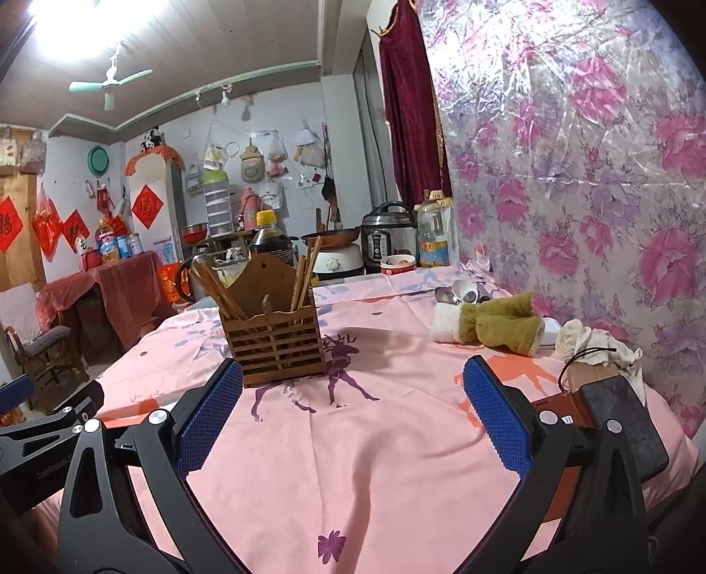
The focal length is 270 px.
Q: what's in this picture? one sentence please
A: a robot gripper with blue pads reaches over a table with a pink cloth, with a slatted wooden holder, some cloths and a phone-like black device on it, in a cluttered home.
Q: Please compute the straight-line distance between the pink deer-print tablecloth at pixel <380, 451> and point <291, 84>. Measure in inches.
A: about 117.7 in
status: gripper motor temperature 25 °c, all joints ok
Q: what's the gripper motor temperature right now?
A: 25 °c
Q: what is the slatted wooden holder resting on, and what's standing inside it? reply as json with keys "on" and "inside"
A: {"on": "pink tablecloth", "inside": "wooden utensils"}
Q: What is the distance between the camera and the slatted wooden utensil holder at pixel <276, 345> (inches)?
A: about 15.2 in
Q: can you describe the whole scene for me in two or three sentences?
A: it's a lived-in room with a ceiling fan, red decorations on the left and a shiny floral covering on the right wall. a table with a pink printed cloth fills the foreground, with a wooden holder, towels and other small items on it. behind it are bottles, a cooker and other kitchen things, with bags and tools hanging on the back wall.
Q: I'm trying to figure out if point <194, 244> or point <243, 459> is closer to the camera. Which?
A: point <243, 459>
